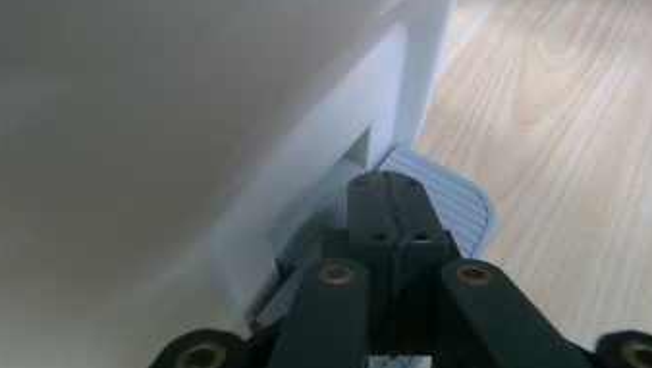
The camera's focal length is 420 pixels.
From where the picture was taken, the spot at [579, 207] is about 5.3 in away.
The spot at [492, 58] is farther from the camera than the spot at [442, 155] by 1.2 in.
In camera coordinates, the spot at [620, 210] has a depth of 5.2 in.
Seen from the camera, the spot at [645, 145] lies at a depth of 5.8 in.
